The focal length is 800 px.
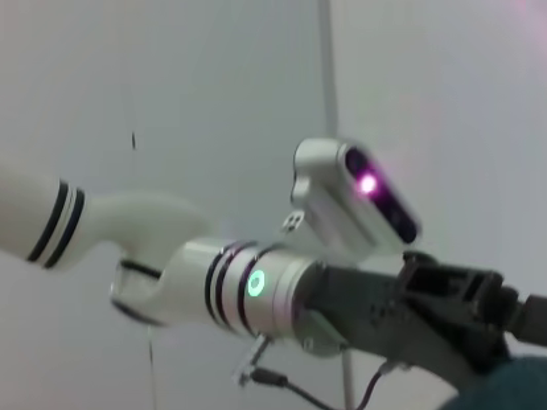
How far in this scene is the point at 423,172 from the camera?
109.5 cm

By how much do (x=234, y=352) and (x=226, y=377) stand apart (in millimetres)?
50

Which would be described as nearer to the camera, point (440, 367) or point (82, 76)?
point (440, 367)

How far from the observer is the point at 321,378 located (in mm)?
1524

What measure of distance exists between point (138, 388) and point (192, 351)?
0.121 m

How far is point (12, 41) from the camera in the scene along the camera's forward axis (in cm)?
145.7

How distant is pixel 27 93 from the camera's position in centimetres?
146.2

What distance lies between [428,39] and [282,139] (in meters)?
0.532

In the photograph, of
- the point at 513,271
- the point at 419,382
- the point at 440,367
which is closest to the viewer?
the point at 440,367

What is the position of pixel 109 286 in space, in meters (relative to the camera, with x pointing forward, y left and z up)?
(1.488, 0.306, -0.151)

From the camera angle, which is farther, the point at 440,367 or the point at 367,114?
the point at 367,114

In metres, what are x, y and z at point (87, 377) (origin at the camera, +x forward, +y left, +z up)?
(1.487, 0.345, -0.321)

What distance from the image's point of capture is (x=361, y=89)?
1319 millimetres

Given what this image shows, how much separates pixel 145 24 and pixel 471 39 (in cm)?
74.0

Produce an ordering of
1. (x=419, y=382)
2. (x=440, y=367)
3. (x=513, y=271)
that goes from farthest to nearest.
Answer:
1. (x=419, y=382)
2. (x=513, y=271)
3. (x=440, y=367)

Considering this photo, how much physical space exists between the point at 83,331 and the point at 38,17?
573 mm

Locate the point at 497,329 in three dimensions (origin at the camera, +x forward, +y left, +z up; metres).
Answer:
(0.423, -0.119, -0.066)

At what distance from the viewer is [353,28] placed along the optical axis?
1.330 m

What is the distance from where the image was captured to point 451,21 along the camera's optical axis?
95.2 cm

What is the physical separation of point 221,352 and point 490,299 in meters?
1.131

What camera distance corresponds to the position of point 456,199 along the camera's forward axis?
980mm

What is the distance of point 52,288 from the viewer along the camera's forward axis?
4.852 feet

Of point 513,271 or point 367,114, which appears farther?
point 367,114
